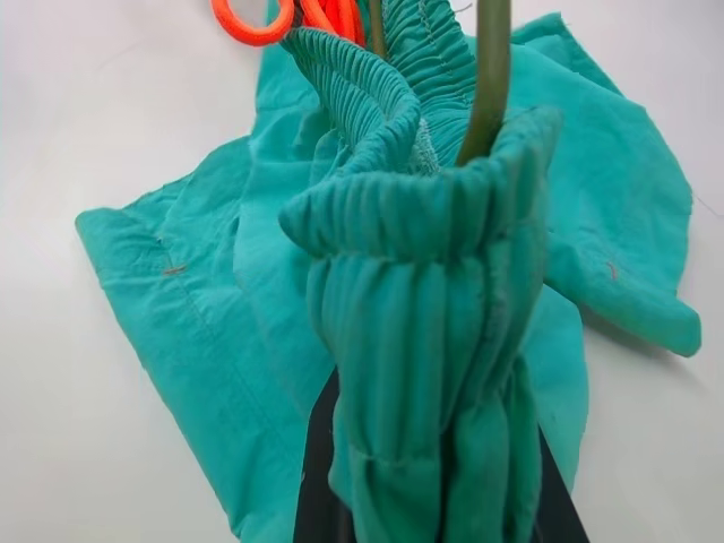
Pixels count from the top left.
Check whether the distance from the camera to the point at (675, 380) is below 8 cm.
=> no
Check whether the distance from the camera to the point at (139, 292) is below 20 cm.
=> yes
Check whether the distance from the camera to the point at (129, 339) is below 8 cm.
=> no
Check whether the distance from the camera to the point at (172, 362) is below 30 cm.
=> yes
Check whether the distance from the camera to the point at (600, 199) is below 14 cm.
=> no
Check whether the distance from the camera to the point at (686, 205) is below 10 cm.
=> no
